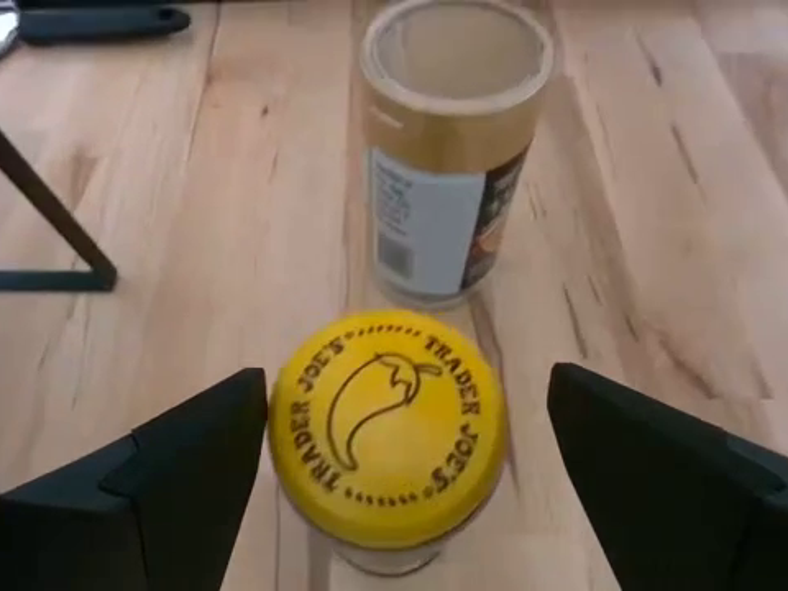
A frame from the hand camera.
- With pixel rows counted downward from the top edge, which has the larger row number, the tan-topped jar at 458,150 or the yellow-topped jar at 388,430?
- The yellow-topped jar.
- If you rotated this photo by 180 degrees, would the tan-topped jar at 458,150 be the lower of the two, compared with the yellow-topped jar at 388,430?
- Yes.
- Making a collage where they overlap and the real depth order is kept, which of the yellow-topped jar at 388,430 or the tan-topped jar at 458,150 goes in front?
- The yellow-topped jar.
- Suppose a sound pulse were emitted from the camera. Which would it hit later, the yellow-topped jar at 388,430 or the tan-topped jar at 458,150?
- The tan-topped jar.
